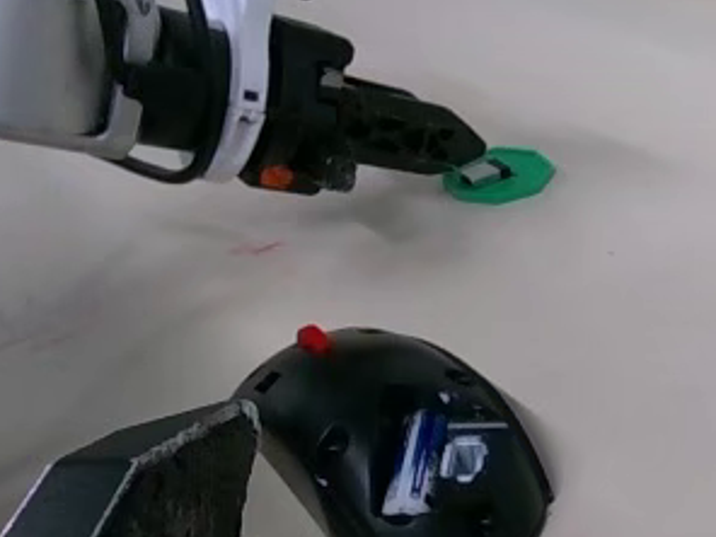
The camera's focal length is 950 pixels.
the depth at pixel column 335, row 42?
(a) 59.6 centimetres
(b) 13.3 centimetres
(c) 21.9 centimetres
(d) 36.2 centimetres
(d) 36.2 centimetres
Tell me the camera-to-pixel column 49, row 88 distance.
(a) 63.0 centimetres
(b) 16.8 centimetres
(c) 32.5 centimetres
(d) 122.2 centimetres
(c) 32.5 centimetres
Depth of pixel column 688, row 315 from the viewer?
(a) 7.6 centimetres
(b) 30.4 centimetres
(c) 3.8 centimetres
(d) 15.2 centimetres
(b) 30.4 centimetres
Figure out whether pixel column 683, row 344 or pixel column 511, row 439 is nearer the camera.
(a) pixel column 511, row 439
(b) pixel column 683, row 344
(a) pixel column 511, row 439
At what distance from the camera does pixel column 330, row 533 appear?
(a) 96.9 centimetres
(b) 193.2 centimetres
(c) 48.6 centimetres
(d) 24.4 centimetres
(d) 24.4 centimetres
